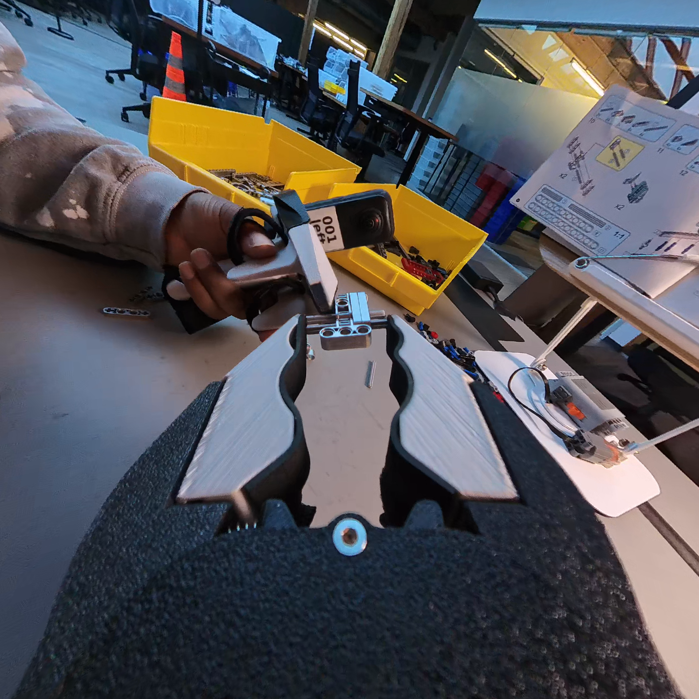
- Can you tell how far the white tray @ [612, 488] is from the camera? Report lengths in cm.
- 31.7 centimeters
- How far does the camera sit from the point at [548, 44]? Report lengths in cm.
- 387.5 centimeters
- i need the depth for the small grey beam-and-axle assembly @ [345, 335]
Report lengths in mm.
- 133 millimeters
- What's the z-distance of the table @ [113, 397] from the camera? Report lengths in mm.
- 194 millimeters
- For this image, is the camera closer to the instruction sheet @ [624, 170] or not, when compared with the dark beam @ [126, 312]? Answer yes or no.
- no
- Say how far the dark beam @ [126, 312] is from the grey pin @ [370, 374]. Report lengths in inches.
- 8.7 inches
